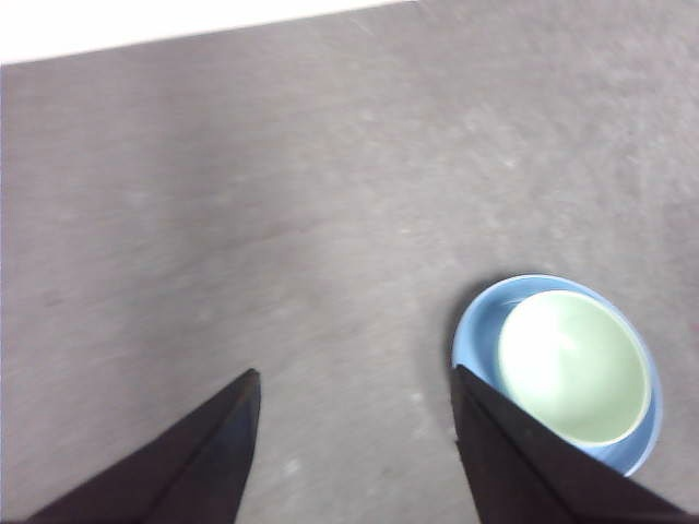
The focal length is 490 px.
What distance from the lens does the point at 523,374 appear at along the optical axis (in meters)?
0.482

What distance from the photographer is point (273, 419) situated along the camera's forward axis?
1.399 ft

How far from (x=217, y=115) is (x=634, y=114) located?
0.536 metres

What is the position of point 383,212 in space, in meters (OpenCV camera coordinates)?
(0.028, -0.054, 0.535)

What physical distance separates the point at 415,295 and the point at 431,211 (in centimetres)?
10.3

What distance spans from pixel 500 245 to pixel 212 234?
0.305m

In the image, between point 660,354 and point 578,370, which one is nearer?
point 578,370

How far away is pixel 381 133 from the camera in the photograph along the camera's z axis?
577mm

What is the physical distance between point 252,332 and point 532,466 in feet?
1.313

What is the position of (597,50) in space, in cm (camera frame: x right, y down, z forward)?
(33.9, -30.0, 70.4)

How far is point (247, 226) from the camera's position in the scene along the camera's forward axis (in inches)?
19.69

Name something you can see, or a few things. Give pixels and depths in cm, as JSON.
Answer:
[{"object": "off-centre bowl", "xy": [576, 366], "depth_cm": 49.2}, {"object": "plate", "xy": [482, 322], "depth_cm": 48.6}]

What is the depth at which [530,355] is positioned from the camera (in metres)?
0.491

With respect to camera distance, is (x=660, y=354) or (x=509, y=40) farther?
(x=509, y=40)

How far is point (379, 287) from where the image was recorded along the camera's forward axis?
49.8 cm

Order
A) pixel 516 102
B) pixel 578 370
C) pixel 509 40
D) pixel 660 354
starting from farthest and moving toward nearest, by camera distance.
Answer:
1. pixel 509 40
2. pixel 516 102
3. pixel 660 354
4. pixel 578 370

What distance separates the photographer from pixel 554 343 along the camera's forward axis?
500 millimetres

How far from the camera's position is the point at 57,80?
1.752ft
